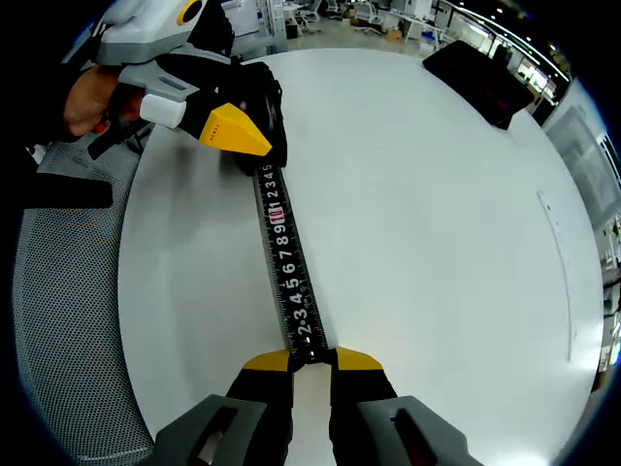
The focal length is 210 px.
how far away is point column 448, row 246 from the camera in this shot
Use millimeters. 148 mm
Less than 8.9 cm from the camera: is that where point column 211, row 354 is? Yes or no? No
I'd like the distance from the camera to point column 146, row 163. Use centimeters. 20.3 cm
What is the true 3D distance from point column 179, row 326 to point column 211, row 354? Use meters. 0.036 m
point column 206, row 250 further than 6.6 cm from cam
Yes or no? Yes
